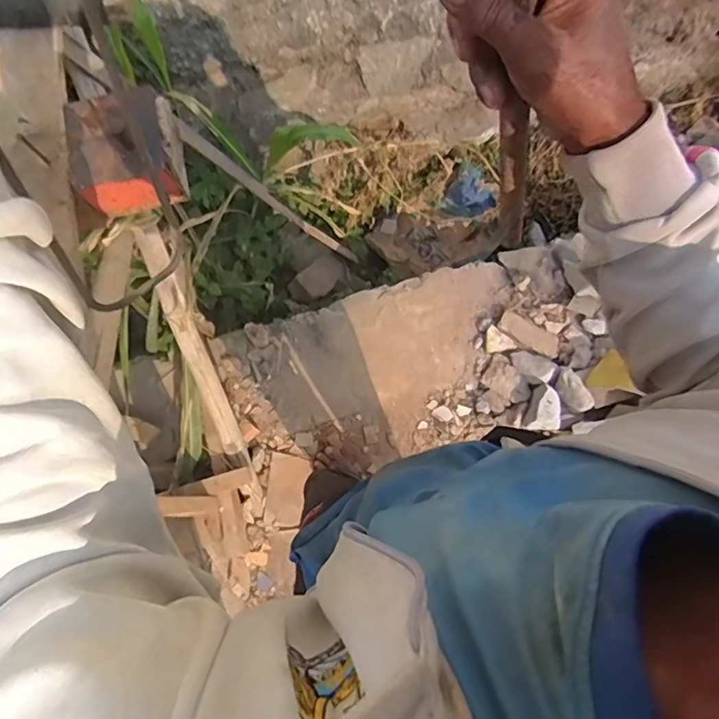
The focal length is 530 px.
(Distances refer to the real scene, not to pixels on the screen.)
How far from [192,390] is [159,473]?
0.834ft

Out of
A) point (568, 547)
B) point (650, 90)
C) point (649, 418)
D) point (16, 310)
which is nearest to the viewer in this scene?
point (568, 547)

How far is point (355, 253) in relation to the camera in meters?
2.017

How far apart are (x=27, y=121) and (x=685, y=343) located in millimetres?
628

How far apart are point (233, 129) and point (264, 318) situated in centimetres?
65.2

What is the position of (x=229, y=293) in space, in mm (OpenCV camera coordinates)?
(-444, -226, 1801)

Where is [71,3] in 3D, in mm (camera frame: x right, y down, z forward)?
(-283, -349, 519)

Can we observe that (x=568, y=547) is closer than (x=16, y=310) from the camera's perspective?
Yes

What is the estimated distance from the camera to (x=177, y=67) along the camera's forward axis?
1418 millimetres

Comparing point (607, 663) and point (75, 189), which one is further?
point (75, 189)

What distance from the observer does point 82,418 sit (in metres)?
0.270

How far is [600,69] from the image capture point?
0.282m

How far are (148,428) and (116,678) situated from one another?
1.301m

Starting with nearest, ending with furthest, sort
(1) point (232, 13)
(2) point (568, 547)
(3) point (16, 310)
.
(2) point (568, 547)
(3) point (16, 310)
(1) point (232, 13)

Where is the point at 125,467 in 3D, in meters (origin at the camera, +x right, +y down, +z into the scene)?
(-0.128, 0.059, 0.289)

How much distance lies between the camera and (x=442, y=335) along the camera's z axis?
1.523 meters

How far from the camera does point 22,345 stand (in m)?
0.243

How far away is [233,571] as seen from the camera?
133.9cm

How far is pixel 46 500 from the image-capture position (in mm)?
245

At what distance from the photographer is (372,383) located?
4.876 ft

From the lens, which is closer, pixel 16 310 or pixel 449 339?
pixel 16 310

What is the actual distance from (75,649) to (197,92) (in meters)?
1.615

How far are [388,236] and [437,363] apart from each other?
0.714 metres
